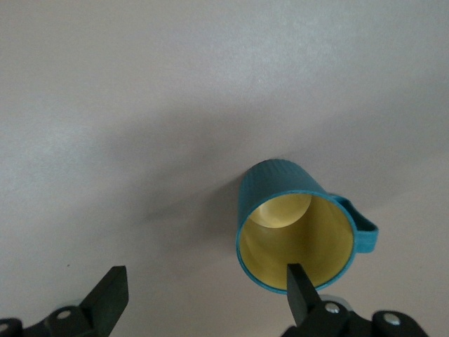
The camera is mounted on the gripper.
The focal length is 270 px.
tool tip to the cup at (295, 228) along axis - 11.0 cm
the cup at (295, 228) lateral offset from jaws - Right: 8.2 cm
